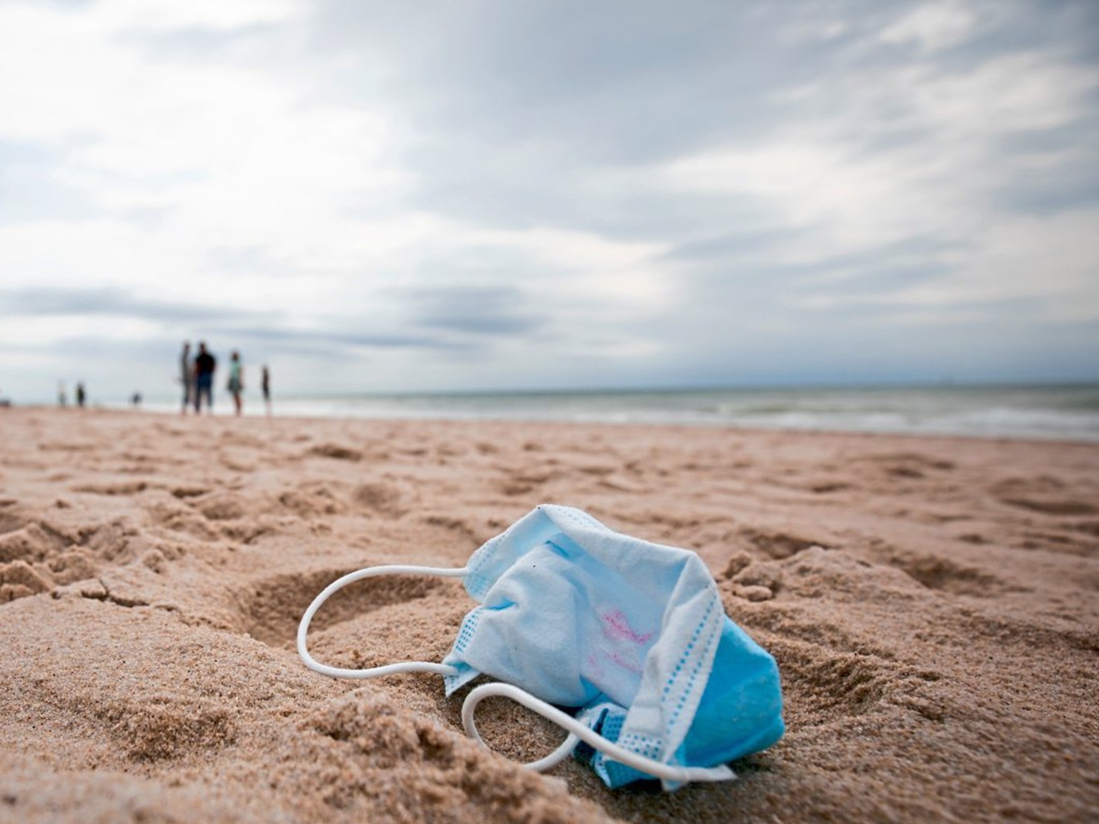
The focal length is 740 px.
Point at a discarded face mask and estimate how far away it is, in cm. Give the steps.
Pixel: (602, 651)
Opposite edges: (354, 572), (779, 715)
Span in pixels = sqrt((779 - 354)^2 + (715 - 572)^2) = 448 px
Actual span ≈ 20.0 cm
Distance = focal length * actual span / span in pixels = 740 * 20.0 / 448 = 33.0 cm
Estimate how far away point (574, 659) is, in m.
0.337
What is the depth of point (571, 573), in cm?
35.7
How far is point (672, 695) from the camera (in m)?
0.287
